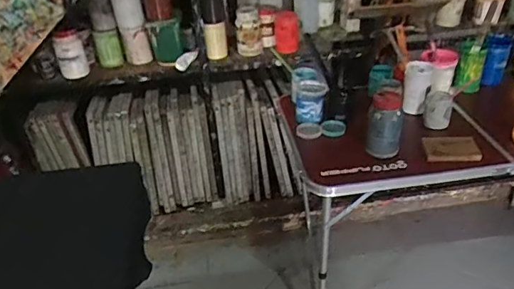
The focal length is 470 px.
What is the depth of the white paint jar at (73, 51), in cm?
167.4
